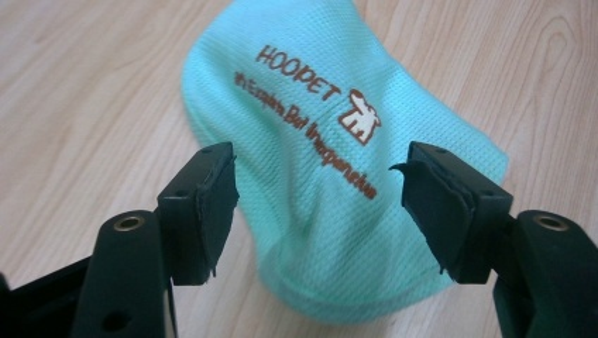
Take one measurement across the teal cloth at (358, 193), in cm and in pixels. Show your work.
Physical size ≈ 17.7 cm
Edge pixels: (201, 37), (449, 284)
Apparent size = √((449 - 201)² + (284 - 37)²) = 350 px
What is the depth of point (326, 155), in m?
0.125
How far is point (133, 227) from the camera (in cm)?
7.0
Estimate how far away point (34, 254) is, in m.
0.151
